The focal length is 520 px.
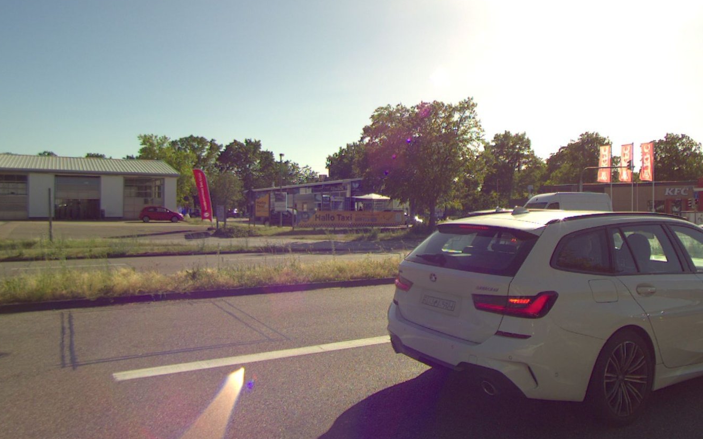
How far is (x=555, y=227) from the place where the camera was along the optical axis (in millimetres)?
3692

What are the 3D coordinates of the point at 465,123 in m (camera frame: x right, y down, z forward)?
(7.39, -6.02, 33.37)

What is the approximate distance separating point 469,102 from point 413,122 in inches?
158

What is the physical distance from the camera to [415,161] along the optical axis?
1181 inches

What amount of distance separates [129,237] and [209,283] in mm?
17151

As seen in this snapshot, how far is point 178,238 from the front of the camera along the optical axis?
24424 mm

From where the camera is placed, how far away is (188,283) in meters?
8.55

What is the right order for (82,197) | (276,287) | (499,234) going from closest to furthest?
1. (499,234)
2. (276,287)
3. (82,197)

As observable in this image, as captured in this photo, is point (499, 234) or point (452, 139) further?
point (452, 139)

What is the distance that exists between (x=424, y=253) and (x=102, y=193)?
5439 cm

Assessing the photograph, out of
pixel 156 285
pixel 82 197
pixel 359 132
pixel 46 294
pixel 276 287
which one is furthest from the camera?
pixel 82 197

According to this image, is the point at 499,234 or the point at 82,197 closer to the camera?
the point at 499,234

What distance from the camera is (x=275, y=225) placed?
112ft

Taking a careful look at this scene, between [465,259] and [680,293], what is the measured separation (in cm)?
171

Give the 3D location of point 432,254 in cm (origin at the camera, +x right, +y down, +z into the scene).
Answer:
(61, 25, 390)

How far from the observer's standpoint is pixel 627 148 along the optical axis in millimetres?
55758

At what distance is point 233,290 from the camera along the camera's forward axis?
8792 millimetres

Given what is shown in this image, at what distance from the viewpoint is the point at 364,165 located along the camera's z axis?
110ft

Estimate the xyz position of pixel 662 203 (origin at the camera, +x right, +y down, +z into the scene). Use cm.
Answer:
(4391, -222, 7252)

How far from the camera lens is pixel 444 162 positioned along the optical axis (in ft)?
104

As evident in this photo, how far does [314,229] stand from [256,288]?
24386 millimetres

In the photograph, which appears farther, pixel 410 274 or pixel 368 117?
pixel 368 117

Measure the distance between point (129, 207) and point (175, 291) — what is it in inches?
1953
